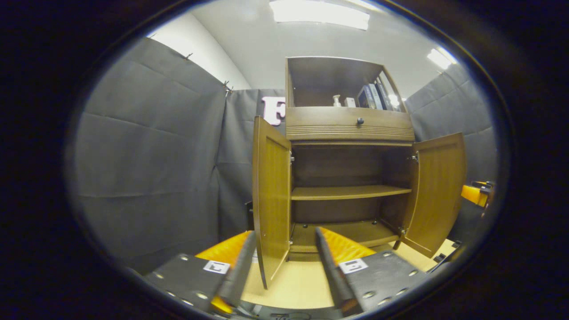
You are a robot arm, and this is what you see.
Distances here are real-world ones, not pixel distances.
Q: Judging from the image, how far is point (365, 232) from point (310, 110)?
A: About 0.812 m.
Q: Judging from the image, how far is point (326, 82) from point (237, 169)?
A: About 1.075 m.
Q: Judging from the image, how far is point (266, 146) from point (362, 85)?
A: About 1.037 m.
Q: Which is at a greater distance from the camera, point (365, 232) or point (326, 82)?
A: I'd go with point (326, 82).
